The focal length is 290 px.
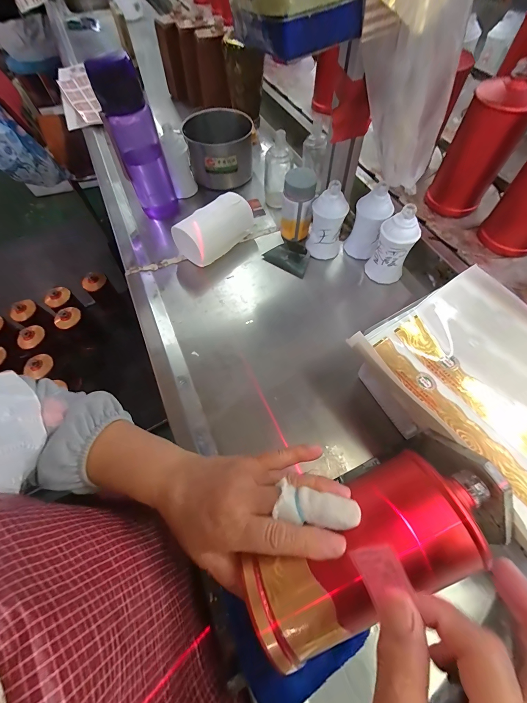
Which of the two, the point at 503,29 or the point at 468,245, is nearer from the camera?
the point at 468,245

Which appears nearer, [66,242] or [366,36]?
[366,36]

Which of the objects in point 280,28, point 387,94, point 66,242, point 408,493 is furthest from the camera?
point 66,242

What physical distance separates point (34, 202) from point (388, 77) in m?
1.933

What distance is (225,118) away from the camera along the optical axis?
57.4cm

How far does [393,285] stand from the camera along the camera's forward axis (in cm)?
49.1

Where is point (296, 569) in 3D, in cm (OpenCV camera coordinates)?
(2.4, 16.2, 21.9)

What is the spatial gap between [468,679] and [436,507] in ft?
0.327

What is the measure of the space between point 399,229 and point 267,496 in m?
0.398

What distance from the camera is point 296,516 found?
0.207 metres

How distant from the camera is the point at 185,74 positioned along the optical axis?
76.0cm

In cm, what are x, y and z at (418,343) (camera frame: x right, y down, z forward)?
(19.2, -1.0, 36.2)

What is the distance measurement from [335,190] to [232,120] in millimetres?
309

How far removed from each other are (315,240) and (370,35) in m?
0.240

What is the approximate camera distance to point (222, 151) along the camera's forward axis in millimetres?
545

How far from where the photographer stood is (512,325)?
37.2 cm

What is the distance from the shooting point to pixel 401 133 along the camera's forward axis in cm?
33.4

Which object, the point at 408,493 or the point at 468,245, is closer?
the point at 408,493

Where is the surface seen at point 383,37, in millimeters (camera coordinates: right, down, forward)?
(124, -326, 302)

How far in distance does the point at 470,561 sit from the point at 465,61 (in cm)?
64.4

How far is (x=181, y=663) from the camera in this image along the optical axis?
9.06 inches

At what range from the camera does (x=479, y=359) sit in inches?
14.05

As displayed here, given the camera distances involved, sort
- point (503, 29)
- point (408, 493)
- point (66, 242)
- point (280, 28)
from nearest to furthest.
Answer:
point (408, 493) → point (280, 28) → point (503, 29) → point (66, 242)
